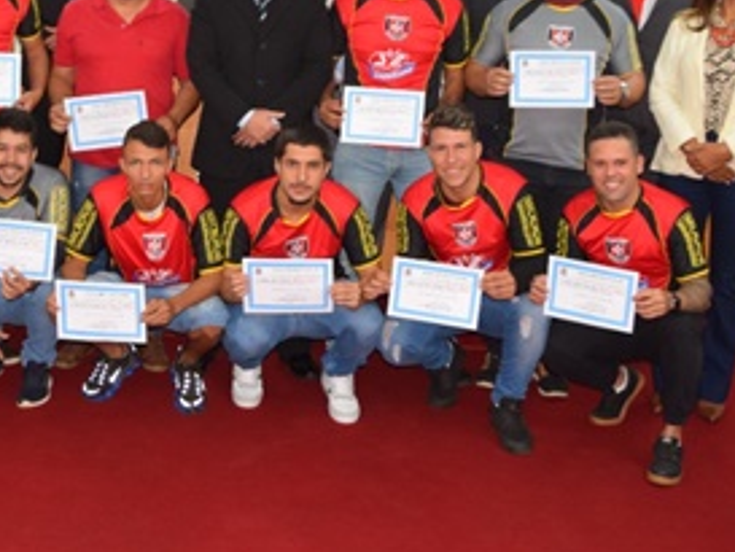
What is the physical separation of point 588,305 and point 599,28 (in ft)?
3.31

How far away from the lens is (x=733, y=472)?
170 inches

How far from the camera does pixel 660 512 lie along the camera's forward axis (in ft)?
13.2

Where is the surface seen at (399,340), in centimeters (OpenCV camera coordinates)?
(11, 23, 454)

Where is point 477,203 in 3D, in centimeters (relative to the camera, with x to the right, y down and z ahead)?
(37, -25, 435)

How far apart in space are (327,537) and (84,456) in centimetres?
90

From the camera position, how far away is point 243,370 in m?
4.54

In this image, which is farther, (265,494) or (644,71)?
(644,71)

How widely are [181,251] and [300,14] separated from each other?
0.93m

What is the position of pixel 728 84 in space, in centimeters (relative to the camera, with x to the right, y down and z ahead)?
(121, -65, 437)

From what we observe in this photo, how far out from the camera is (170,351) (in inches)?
202

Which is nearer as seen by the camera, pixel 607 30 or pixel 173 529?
pixel 173 529

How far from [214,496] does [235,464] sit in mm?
244

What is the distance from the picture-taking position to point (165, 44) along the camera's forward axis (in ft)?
14.8

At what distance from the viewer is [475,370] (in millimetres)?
5106

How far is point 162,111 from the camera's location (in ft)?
15.2

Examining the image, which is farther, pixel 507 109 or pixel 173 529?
pixel 507 109

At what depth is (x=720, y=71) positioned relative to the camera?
438 centimetres

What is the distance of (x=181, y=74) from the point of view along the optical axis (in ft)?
15.1

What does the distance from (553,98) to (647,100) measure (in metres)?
0.46

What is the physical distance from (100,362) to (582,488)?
175 cm
